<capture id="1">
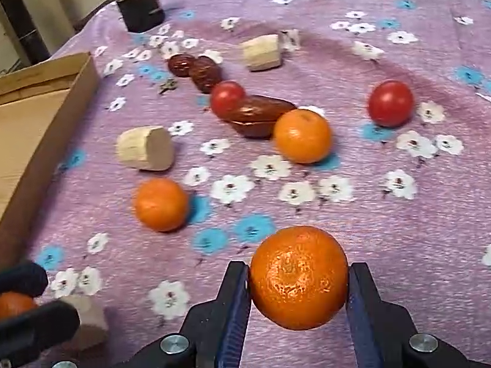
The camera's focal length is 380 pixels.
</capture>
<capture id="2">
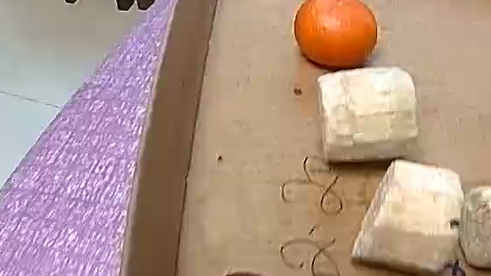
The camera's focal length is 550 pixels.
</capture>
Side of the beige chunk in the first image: left.
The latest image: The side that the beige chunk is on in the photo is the right.
